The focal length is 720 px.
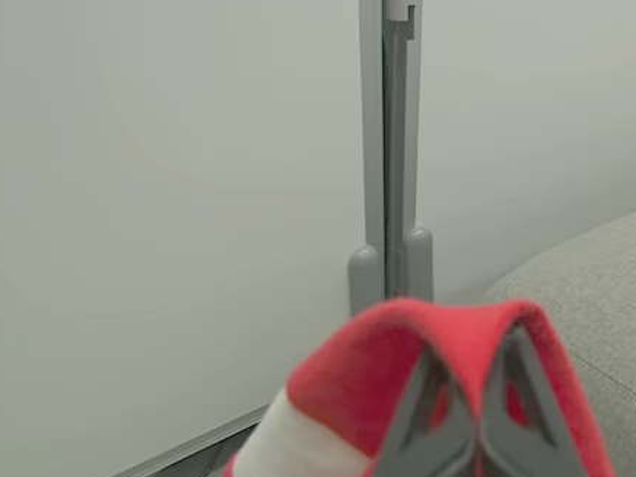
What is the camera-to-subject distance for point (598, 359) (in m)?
0.475

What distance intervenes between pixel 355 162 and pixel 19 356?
362 millimetres

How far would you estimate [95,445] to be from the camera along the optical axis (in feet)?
2.483

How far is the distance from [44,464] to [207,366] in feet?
0.563

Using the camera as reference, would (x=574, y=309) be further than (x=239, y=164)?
No

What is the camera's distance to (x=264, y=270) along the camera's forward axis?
78.1cm

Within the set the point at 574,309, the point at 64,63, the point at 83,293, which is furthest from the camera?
the point at 83,293

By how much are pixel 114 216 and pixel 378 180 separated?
27.9cm

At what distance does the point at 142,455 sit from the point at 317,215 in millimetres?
311

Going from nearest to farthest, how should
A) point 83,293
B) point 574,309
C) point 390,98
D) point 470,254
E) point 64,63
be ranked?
point 574,309 < point 64,63 < point 83,293 < point 390,98 < point 470,254

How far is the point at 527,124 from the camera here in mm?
892

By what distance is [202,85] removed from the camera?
67.0cm

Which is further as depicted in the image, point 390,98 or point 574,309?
point 390,98

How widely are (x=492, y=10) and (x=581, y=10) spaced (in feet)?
0.484

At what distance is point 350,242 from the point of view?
0.824 metres

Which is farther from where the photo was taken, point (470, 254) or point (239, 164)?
point (470, 254)

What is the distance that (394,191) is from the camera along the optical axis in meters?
0.837

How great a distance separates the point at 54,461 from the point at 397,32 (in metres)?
0.539

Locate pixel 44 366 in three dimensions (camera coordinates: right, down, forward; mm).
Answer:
(-236, 116, 696)

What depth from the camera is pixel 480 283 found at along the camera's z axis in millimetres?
975

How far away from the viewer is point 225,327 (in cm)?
78.2

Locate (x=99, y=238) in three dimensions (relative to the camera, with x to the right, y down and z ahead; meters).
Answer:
(-0.182, 0.002, 0.676)

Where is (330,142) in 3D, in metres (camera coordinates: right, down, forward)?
(0.016, -0.098, 0.758)
